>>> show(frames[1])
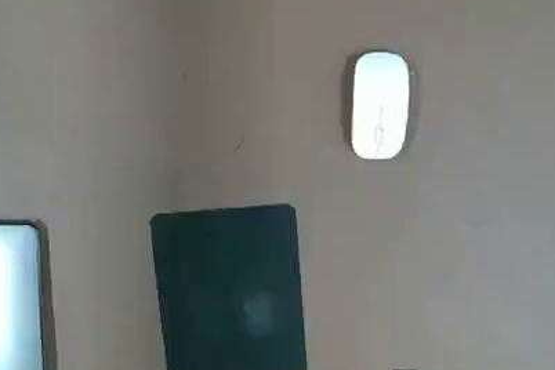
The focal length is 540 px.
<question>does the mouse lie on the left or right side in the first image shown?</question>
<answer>right</answer>
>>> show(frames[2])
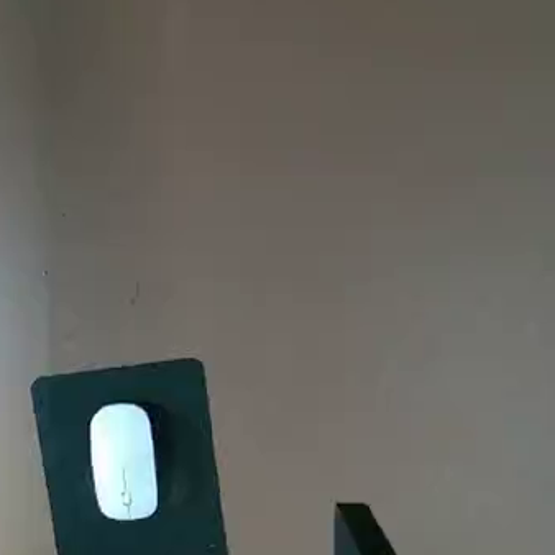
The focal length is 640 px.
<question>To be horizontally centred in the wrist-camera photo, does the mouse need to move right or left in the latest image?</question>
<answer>right</answer>
